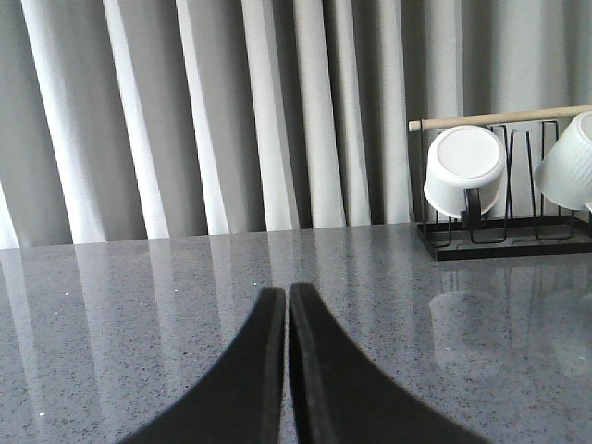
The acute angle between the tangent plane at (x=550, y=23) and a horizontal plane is 87 degrees.
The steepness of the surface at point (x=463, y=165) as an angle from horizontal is 52 degrees.
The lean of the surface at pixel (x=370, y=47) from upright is 4 degrees.
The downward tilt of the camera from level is 14 degrees.
